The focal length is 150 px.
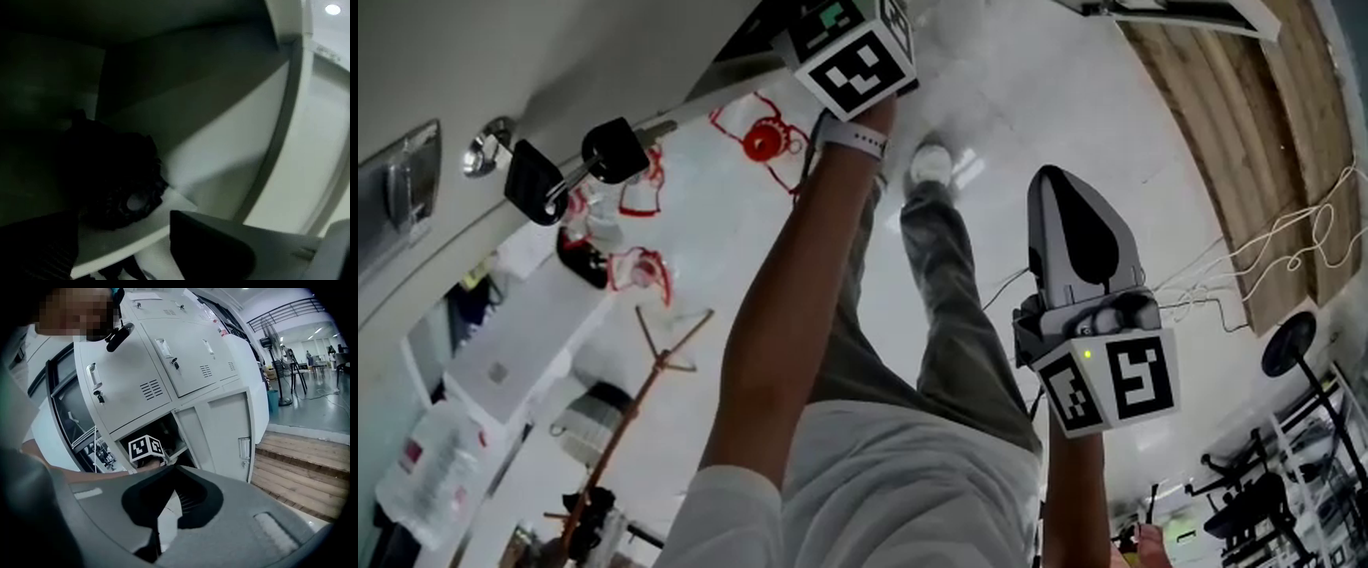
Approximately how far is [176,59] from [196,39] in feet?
0.13

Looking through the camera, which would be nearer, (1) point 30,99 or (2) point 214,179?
(2) point 214,179

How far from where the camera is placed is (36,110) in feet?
0.86

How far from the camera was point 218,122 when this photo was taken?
179 mm

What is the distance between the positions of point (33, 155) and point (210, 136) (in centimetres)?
26.3

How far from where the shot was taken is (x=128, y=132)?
0.28 metres

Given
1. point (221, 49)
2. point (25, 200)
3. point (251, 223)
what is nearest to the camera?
point (25, 200)

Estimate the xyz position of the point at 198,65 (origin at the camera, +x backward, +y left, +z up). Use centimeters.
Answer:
(-19.4, -3.4, 9.5)

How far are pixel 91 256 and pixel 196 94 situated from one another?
8.04 inches

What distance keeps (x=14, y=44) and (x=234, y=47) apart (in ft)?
1.41

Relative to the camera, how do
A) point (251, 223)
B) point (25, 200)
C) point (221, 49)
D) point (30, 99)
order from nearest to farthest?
1. point (25, 200)
2. point (251, 223)
3. point (221, 49)
4. point (30, 99)

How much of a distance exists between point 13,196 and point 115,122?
24.3 cm

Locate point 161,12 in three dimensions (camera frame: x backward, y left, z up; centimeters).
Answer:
(-16.5, 0.5, 16.3)

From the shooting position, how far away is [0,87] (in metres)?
0.18

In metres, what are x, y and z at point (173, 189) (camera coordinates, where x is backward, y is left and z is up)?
(-0.215, -0.001, -0.070)

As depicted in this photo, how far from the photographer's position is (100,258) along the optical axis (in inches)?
3.54

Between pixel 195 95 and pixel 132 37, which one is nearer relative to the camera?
pixel 195 95

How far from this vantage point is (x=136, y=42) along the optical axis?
274mm

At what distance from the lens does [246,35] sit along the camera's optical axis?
0.15 m

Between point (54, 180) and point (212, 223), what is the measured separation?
17.9cm

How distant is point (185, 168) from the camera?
205 millimetres

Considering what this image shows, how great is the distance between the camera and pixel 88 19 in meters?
0.18

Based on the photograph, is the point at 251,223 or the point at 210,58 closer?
the point at 251,223
